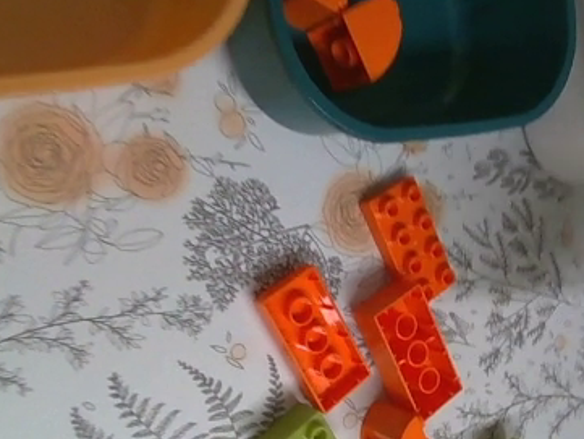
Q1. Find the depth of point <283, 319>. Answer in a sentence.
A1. The photo places point <283, 319> at a depth of 28.6 cm.

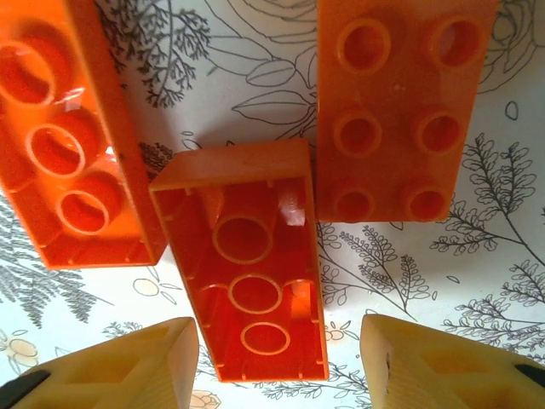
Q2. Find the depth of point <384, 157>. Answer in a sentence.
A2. The photo places point <384, 157> at a depth of 7.1 cm.

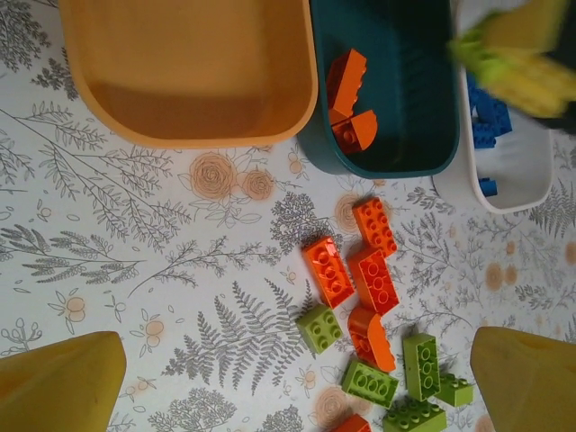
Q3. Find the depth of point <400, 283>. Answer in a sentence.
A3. The photo places point <400, 283> at a depth of 39.5 cm.

